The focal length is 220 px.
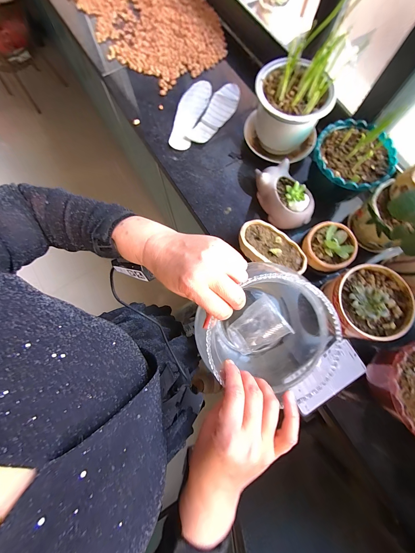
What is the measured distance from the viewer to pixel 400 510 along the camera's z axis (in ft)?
1.701

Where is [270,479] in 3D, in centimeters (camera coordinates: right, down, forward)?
(21.9, 70.2, 78.0)

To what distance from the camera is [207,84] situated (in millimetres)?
596

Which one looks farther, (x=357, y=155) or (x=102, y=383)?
(x=357, y=155)

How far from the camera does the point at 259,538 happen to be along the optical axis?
1.985 feet

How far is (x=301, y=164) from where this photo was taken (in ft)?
1.819

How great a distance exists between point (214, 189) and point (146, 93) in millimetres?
340

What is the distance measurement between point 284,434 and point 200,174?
1.730 feet

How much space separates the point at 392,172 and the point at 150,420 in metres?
0.546

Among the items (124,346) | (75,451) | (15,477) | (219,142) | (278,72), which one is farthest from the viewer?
(219,142)

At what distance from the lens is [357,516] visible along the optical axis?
0.549 m

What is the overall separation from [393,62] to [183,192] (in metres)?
0.438

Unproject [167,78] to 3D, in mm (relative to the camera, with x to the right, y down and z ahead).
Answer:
(-105, -530, 600)

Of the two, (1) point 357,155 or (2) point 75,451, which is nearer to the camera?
(2) point 75,451

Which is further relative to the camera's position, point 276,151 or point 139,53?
point 139,53

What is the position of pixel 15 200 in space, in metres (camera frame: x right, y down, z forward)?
(-0.230, -0.091, 0.271)

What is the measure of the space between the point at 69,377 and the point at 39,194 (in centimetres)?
23.2

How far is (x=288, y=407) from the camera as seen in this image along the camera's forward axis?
221 millimetres

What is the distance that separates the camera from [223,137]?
1.860 ft

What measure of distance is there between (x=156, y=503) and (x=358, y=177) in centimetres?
55.2

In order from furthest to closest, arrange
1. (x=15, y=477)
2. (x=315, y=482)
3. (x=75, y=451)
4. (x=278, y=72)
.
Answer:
(x=315, y=482) → (x=278, y=72) → (x=75, y=451) → (x=15, y=477)

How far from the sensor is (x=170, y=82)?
0.600 meters

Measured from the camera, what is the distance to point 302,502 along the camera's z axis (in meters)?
0.654
